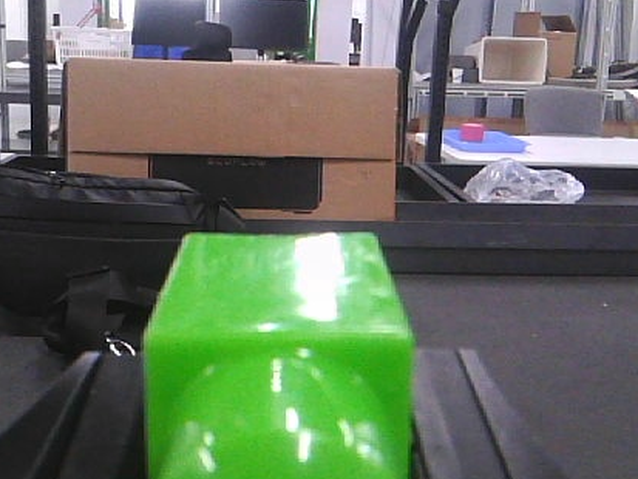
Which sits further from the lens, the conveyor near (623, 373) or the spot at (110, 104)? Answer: The spot at (110, 104) is farther.
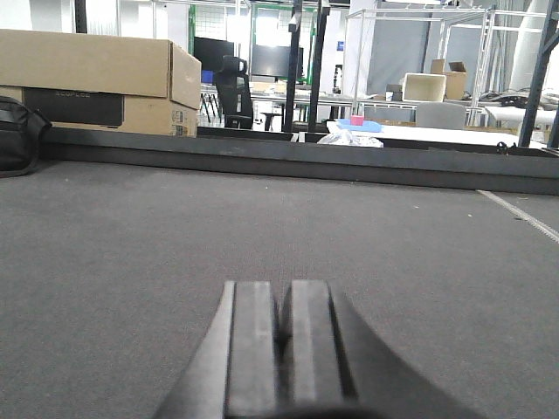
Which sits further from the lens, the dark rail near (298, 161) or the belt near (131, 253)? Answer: The dark rail is farther.
